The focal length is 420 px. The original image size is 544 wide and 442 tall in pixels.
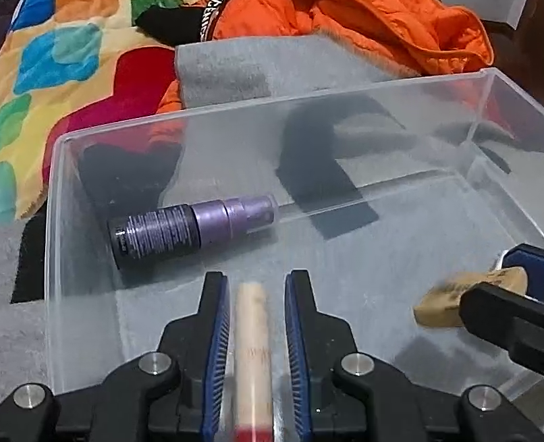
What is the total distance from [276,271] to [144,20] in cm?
49.3

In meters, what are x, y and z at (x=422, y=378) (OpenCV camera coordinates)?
(0.071, 0.075, 0.177)

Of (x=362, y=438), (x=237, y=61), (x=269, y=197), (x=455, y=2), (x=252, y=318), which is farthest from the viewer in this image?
(x=455, y=2)

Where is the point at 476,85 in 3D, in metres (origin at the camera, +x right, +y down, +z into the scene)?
(0.128, -0.081, 0.225)

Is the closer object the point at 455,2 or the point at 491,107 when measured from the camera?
the point at 491,107

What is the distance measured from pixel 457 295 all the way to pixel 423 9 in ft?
1.838

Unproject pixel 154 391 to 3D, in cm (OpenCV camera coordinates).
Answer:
(-2.2, 3.3, 7.3)

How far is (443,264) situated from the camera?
22.0cm

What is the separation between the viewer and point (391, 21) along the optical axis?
15.95 inches

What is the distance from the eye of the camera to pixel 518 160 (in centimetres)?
22.6

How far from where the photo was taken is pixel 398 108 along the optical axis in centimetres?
21.6

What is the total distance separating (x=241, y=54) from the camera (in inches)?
13.26

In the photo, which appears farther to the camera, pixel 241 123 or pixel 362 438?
pixel 241 123

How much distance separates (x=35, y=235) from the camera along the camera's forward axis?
216 mm

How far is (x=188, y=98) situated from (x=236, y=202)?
175 mm

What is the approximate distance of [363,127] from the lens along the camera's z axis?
0.217 meters

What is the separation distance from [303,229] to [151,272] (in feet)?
0.284

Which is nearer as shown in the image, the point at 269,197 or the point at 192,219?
the point at 192,219

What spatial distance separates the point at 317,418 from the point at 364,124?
0.175m

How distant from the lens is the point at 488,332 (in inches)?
4.52

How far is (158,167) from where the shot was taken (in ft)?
0.626

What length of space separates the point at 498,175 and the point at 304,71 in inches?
7.17

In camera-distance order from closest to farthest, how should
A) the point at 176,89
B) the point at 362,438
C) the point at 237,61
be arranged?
the point at 362,438 → the point at 237,61 → the point at 176,89
